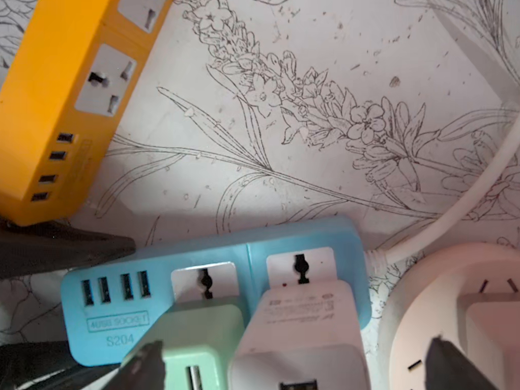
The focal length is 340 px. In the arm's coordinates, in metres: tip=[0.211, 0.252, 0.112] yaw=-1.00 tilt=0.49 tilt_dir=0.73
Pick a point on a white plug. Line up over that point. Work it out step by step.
White plug: at (299, 372)
Spot straight below the gripper: (303, 319)
Gap right in the image ≈ 0.000 m
Gap up in the image ≈ -0.011 m
Image right, in the arm's axes = (cos(yaw), sin(yaw)) = (cos(-1.00), sin(-1.00)) = (0.540, -0.841)
Image up, in the arm's axes = (-sin(yaw), cos(yaw)) = (0.841, 0.540)
Move = gap right * image right + gap up * image up = 0.000 * (0.540, -0.841) + (-0.011) * (0.841, 0.540) = (-0.009, -0.006) m
Target = tip + move = (0.211, 0.252) + (-0.009, -0.006) = (0.202, 0.246) m
Distance to move = sqrt((-0.009)^2 + (-0.006)^2) = 0.011 m
Lined up before the move (within 0.02 m)? 0.011 < 0.02, so yes
